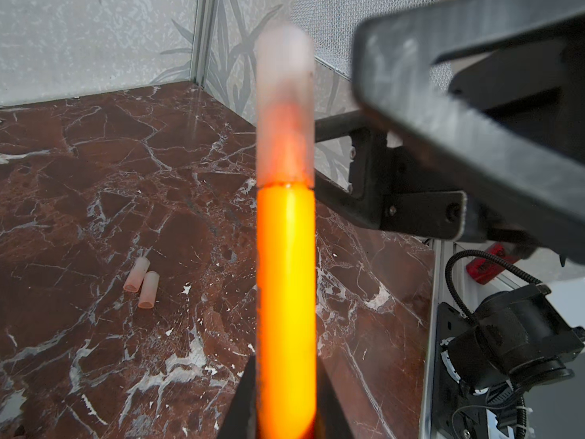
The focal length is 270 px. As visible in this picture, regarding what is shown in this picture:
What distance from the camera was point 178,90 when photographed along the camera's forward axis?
24.53 inches

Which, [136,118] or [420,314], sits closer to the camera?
[420,314]

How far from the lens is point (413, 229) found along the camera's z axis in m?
0.134

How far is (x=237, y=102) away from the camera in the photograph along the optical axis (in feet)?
2.409

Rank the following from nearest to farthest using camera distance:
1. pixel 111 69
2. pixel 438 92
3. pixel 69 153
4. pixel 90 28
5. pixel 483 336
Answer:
pixel 438 92, pixel 483 336, pixel 69 153, pixel 90 28, pixel 111 69

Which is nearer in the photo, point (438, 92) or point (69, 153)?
point (438, 92)

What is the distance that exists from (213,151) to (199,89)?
24.3 cm

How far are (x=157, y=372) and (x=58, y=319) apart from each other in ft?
0.347

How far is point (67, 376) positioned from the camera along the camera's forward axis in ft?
0.745

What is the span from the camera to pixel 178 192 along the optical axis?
0.416 m

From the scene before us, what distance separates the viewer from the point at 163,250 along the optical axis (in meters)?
0.341

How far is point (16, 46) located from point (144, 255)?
0.384 m

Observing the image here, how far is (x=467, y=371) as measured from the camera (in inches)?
13.91

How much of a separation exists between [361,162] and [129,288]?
0.906ft

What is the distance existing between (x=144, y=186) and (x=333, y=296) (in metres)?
0.323

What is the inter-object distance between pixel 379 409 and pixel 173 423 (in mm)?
223

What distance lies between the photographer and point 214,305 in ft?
1.048

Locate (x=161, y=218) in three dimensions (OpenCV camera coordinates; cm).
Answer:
(-18.5, -0.2, 37.3)

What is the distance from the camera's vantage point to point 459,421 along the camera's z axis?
75 mm

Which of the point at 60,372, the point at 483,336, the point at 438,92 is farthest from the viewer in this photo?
the point at 483,336

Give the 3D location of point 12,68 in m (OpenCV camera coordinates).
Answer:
(-0.441, -0.222, 0.410)

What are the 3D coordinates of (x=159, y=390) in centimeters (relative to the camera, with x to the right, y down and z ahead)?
(-12.4, 14.8, 24.6)

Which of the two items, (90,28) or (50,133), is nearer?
(50,133)
